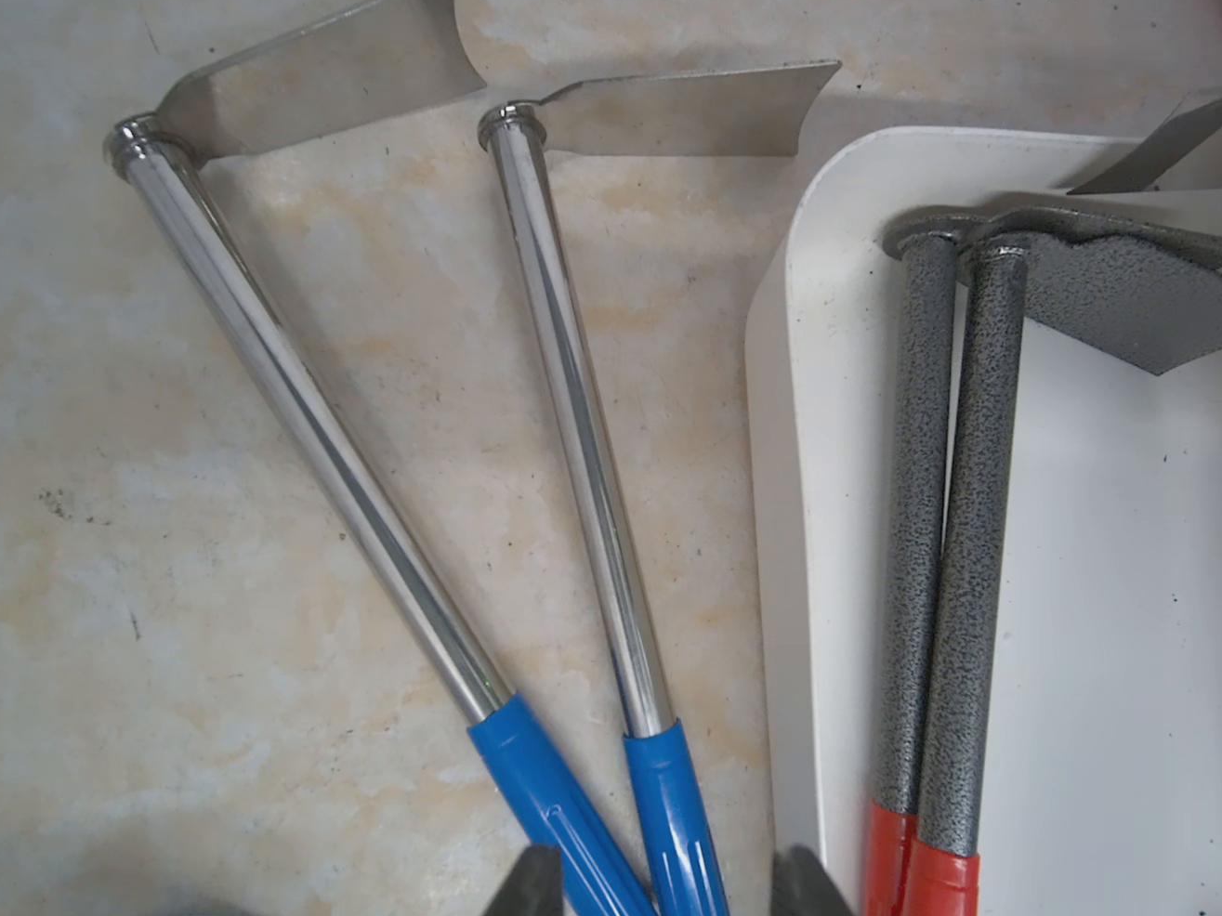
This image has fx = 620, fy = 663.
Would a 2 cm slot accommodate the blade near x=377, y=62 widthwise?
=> No.
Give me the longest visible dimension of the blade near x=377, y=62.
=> 11.2 cm.
